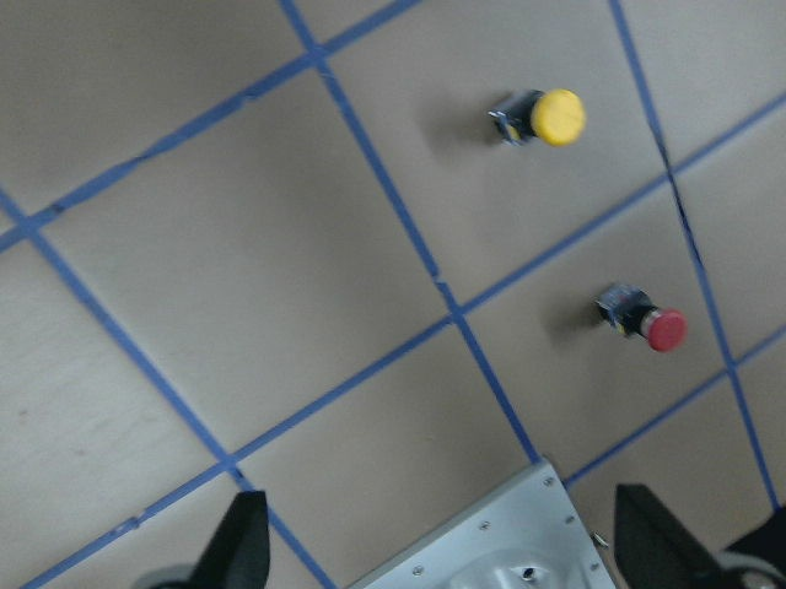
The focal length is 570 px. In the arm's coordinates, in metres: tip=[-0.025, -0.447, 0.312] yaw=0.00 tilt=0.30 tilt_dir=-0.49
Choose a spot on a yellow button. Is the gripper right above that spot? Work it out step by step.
Yellow button: pixel (558, 119)
Where the gripper would land: (304, 272)
Gap right in the image ≈ 0.174 m
Gap up in the image ≈ 0.113 m
Image right, in the arm's axes = (cos(yaw), sin(yaw)) = (cos(0.00), sin(0.00)) = (1.000, 0.000)
Image up, in the arm's axes = (-sin(yaw), cos(yaw)) = (0.000, 1.000)
Move = gap right × image right + gap up × image up = 0.174 × (1.000, 0.000) + 0.113 × (0.000, 1.000) = (0.174, 0.113) m
Goal = tip + move = (-0.025, -0.447) + (0.174, 0.113) = (0.149, -0.334) m
Distance to move = √(0.174² + 0.113²) = 0.207 m
Lined up (within 0.02 m)? 0.207 ≥ 0.02, so no
